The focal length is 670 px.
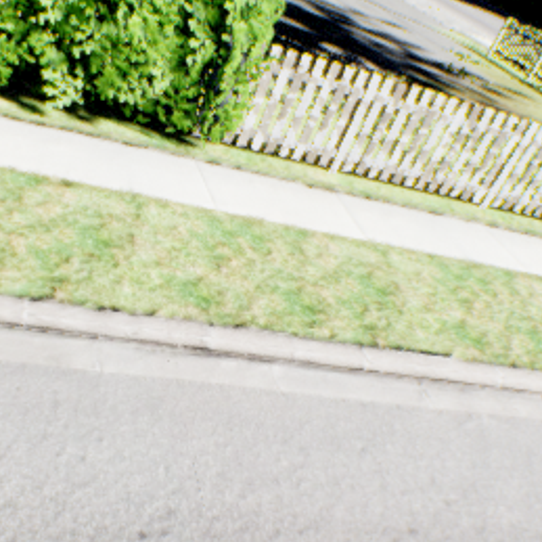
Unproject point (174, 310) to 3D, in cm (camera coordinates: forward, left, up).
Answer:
(494, 74, -31)

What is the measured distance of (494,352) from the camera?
6330mm

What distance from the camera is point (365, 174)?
31.7ft

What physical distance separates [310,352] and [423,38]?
21.4 metres

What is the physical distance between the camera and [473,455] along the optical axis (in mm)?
5059

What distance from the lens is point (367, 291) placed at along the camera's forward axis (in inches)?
252

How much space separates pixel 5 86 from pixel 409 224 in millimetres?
4990

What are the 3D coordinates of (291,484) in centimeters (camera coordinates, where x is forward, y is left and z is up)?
(405, -11, -132)

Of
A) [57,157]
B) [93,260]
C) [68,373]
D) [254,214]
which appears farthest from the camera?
[254,214]

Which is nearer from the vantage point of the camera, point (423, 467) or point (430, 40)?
point (423, 467)

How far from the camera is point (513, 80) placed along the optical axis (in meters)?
23.2

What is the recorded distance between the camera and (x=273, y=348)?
5056 millimetres

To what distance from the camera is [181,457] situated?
3874mm

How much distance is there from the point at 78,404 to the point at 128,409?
0.32 meters

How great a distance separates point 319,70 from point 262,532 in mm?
6085

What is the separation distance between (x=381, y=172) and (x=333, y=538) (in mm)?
6401

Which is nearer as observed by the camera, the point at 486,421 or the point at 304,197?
the point at 486,421

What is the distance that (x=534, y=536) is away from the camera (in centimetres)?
453

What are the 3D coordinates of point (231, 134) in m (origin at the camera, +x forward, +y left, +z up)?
(8.42, 0.54, 1.63)

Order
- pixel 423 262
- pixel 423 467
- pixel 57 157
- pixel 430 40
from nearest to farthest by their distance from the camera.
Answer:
pixel 423 467
pixel 57 157
pixel 423 262
pixel 430 40

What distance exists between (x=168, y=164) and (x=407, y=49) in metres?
15.5

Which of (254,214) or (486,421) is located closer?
(486,421)

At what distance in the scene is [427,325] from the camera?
6.29 m
